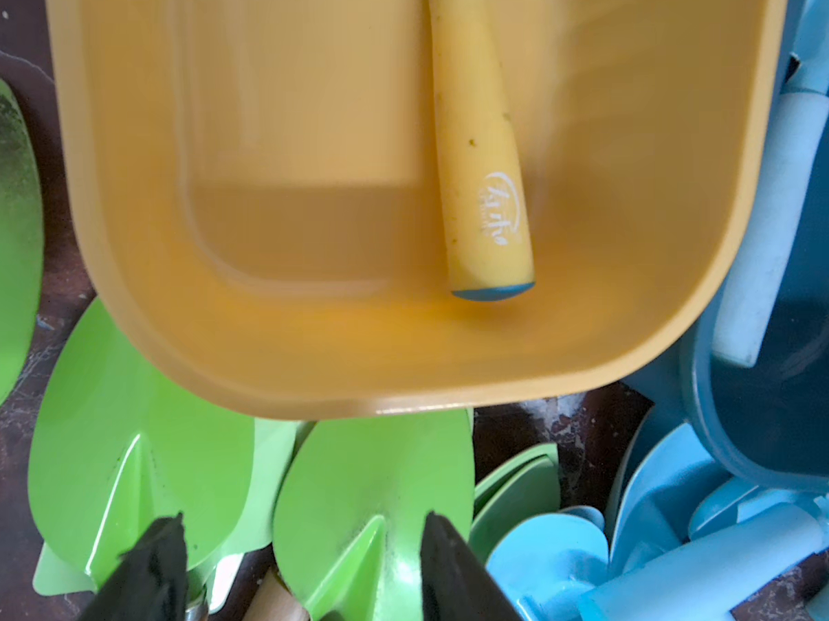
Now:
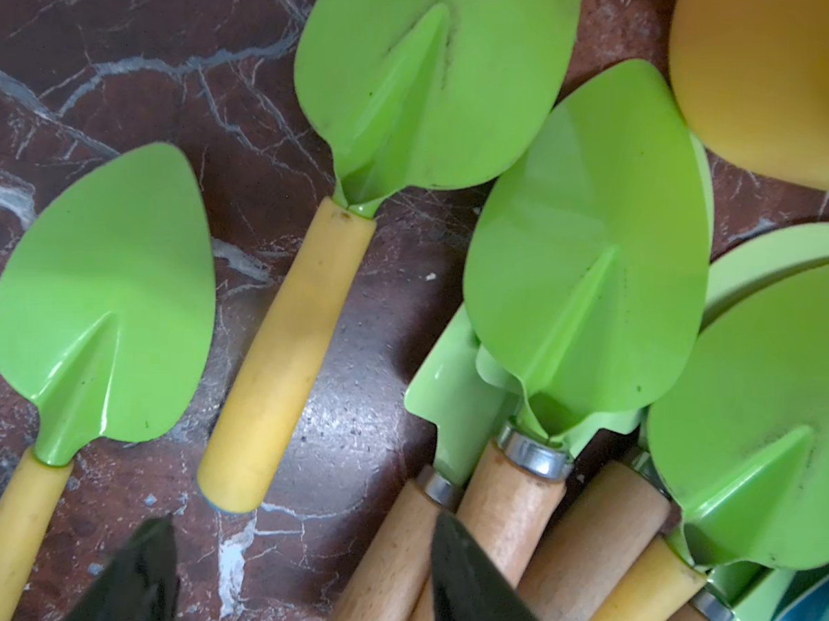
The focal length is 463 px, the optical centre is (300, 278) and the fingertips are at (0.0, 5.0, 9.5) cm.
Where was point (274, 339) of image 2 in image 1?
out of view
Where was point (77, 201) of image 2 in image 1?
out of view
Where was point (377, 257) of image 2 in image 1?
out of view
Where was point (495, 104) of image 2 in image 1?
out of view
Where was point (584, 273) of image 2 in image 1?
[118, 463]
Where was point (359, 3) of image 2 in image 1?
out of view
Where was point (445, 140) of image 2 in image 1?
out of view
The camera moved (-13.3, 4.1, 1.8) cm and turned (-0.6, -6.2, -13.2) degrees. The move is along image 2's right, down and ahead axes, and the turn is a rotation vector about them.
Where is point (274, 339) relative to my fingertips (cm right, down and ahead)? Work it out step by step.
In image 1: out of view, so can't triangulate
Depth ≈ 14.2 cm
Right of the camera = (x - centre x) · depth / focal length = (274 - 300) · 14.2 / 463 = -0.8 cm
Down from the camera = (y - centre y) · depth / focal length = (339 - 278) · 14.2 / 463 = 1.9 cm
From the fingertips = (right, down, depth) - fingertips = (-0.8, 1.9, 14.2) - (0.0, 5.0, 9.5) = (-0.8, -3.1, 4.7) cm
If I closed now, would that point be between the fingertips? no
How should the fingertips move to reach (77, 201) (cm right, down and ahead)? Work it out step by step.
In image 1: out of view, so can't triangulate
Depth ≈ 14.7 cm
Right of the camera = (x - centre x) · depth / focal length = (77 - 300) · 14.7 / 463 = -7.1 cm
Down from the camera = (y - centre y) · depth / focal length = (201 - 278) · 14.7 / 463 = -2.4 cm
From the fingertips = (right, down, depth) - fingertips = (-7.1, -2.4, 14.7) - (0.0, 5.0, 9.5) = (-7.1, -7.4, 5.2) cm
If I closed now, would that point be between the fingertips? no
